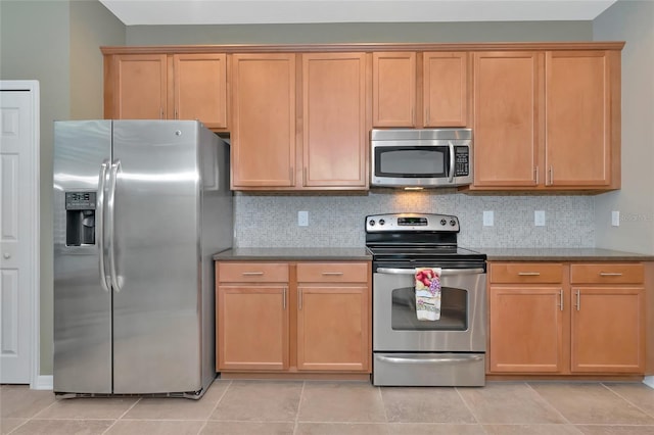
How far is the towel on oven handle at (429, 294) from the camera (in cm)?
269.5
